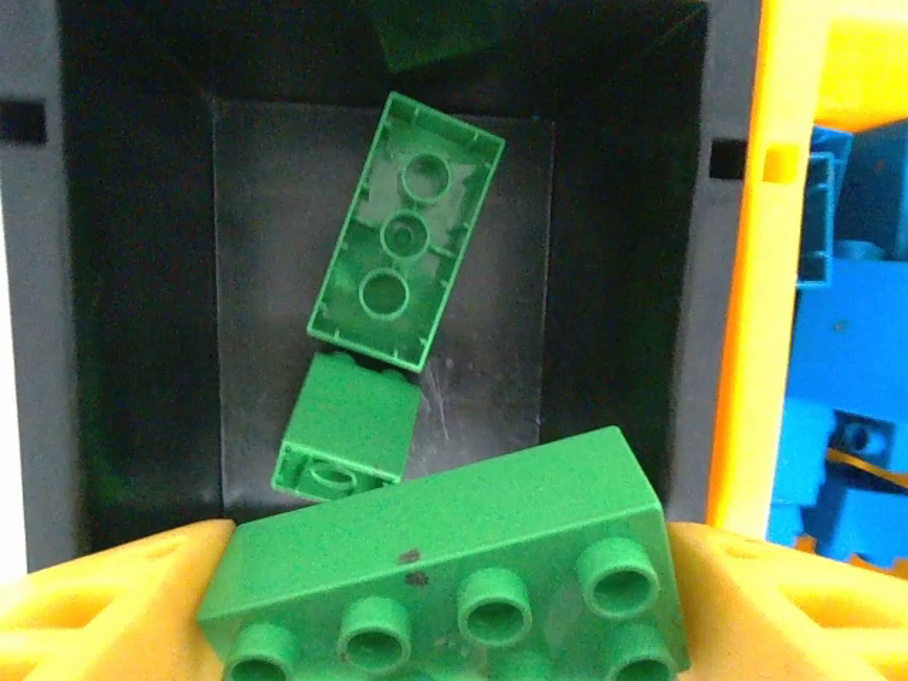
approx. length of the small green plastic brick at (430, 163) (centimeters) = 6.4
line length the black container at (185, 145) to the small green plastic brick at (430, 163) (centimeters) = 6.0
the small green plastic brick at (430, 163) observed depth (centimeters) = 14.5
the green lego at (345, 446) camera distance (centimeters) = 14.0
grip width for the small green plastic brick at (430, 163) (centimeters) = 3.1
